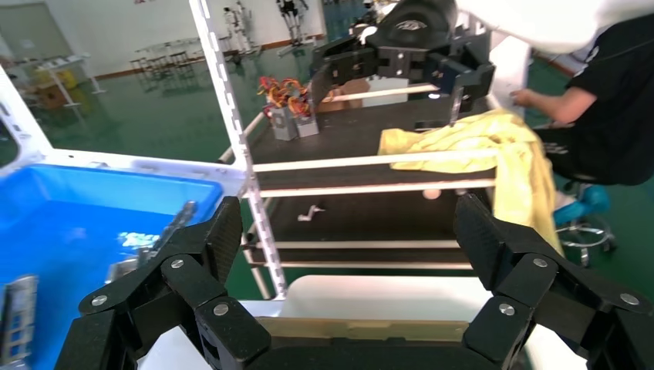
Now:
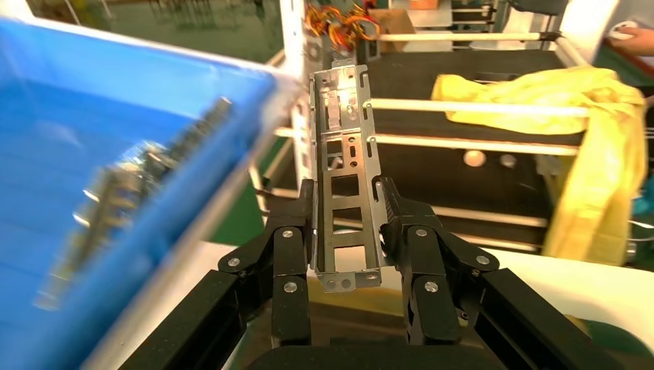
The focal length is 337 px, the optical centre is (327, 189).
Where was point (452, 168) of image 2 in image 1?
[413, 203]
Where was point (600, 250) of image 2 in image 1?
hidden
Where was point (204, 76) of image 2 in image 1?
[173, 188]
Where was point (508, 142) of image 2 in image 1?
[442, 181]
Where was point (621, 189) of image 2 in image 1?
[537, 208]
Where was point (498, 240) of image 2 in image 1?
[453, 263]
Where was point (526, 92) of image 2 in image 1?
[449, 139]
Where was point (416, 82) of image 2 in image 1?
[367, 136]
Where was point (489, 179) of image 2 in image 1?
[444, 209]
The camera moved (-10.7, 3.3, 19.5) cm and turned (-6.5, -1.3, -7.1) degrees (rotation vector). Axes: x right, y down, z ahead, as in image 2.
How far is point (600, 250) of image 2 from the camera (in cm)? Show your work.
In image 1: hidden, so can't triangulate
Estimated depth ≈ 111.8 cm
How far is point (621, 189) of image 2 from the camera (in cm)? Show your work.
In image 1: (537, 208)
Lens distortion: small
With the camera's turn undone = (537, 208) rotated by (6.5, 1.3, 7.1) degrees = (545, 196)
Disparity in x = 545 − 621 = -76 px
Pixels from centre = 545 − 327 = 218 px
Depth = (focal length × move right − pixels from centre × move ahead) / disparity = (337 × (-10.7) − 218 × 19.5) / (-76) = (-3605.9 − 4251) / (-76) = -7856.9 / (-76) = 103.4 cm
